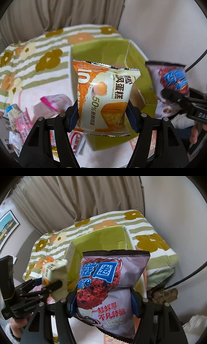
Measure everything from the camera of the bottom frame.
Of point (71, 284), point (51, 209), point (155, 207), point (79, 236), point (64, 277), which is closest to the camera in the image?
point (64, 277)

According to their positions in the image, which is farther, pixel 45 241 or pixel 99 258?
pixel 45 241

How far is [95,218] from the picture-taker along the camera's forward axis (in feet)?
3.23

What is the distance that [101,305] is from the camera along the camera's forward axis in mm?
77

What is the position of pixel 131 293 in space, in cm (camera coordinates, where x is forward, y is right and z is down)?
(9.2, 3.5, 3.7)

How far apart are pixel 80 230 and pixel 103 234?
32.03 inches

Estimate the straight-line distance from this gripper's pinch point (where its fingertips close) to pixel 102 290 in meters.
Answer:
0.05

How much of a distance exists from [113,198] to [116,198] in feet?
0.13

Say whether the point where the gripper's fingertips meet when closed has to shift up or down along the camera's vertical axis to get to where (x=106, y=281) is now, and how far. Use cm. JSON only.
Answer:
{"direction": "up", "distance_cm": 1.9}

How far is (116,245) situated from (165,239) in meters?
0.70

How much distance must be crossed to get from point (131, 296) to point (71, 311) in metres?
0.07

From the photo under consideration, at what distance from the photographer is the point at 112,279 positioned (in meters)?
0.08

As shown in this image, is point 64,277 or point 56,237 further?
point 56,237

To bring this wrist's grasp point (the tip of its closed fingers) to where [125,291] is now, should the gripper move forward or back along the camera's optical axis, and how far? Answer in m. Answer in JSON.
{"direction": "back", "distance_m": 0.042}

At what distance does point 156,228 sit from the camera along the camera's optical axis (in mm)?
775

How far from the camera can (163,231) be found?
63.5 centimetres

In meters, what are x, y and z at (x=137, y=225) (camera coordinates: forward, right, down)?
(0.686, 0.339, -0.400)

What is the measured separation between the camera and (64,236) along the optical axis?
1017 mm

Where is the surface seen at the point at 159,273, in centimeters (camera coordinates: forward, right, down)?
(43.2, 36.9, 5.8)

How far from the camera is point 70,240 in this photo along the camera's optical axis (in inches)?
36.50

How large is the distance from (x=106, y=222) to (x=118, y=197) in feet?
1.83

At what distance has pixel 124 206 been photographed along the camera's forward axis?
99.9cm

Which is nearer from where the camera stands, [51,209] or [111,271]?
[111,271]

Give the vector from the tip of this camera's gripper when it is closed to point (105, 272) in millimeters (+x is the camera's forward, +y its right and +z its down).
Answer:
(-43, 1, -28)

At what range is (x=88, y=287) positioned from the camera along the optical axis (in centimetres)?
8.3

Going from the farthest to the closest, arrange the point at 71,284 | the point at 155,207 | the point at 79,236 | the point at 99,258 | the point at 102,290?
the point at 155,207, the point at 79,236, the point at 71,284, the point at 99,258, the point at 102,290

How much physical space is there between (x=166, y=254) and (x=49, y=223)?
6.308ft
